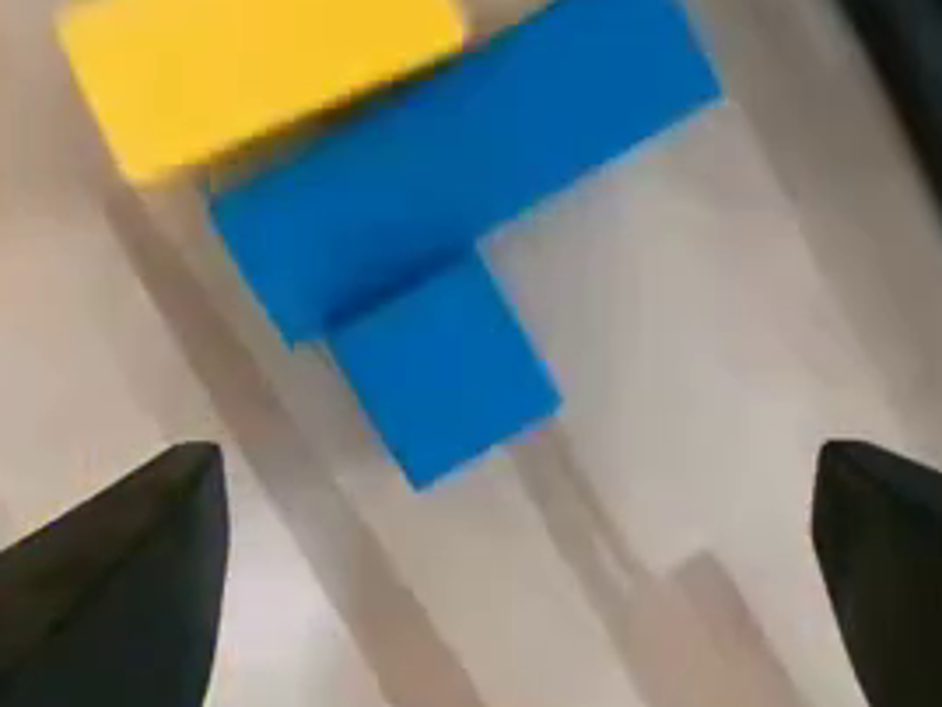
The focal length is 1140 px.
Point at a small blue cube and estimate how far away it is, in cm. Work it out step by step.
Pixel: (439, 372)
Opposite edges: (400, 296), (489, 447)
Apparent size = √((489 − 400)² + (447 − 296)²) = 175 px
True size ≈ 3.0 cm
Depth = focal length × true size ÷ apparent size = 1140 × 3.0 ÷ 175 = 19.5 cm
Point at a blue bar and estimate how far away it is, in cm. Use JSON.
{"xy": [474, 134], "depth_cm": 19.9}
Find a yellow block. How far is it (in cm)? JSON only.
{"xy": [260, 22], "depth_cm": 18.3}
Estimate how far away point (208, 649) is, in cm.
10.0
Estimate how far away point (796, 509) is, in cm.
22.8
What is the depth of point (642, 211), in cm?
22.0
